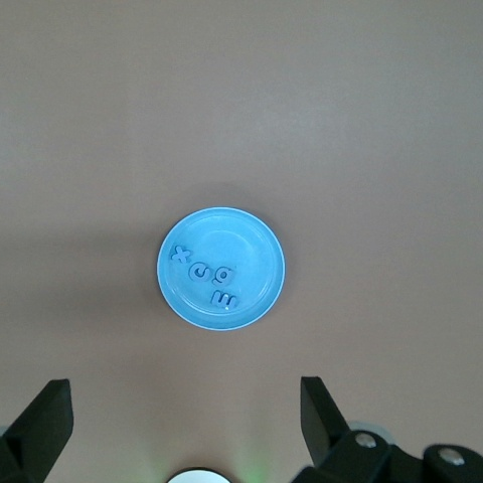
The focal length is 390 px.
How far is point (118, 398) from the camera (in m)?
0.675
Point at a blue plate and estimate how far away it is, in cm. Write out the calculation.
Location: (221, 264)
Edge pixels: (157, 269), (284, 269)
Size in the image = 284 - 157 = 127 px
Real size ≈ 19.7 cm
Distance from the camera = focal length * real size / size in the image = 390 * 19.7 / 127 = 60.5 cm
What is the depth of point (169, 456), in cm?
69.4
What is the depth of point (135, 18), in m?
0.562
